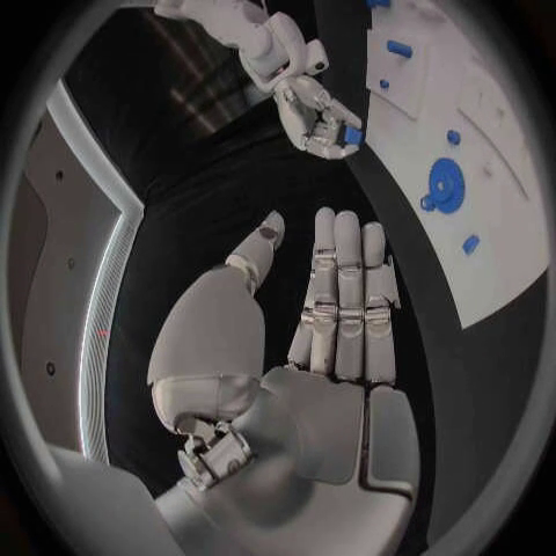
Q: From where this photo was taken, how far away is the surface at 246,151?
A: 103.4 centimetres
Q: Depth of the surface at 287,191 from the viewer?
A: 76.3 centimetres
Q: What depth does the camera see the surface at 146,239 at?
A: 90.1 centimetres
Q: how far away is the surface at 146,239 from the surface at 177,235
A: 37.8 centimetres
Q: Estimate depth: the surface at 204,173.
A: 103.9 centimetres
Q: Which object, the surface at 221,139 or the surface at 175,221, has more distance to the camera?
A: the surface at 221,139
